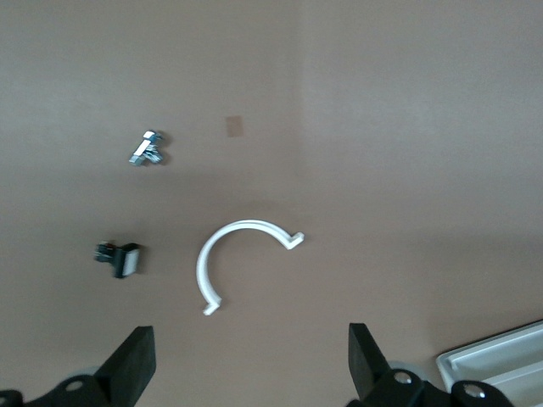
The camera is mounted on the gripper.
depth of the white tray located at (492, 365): 20.8 in
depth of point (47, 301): 21.5 in
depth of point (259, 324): 21.5 in
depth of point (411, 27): 17.7 in
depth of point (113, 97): 18.8 in
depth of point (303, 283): 20.9 in
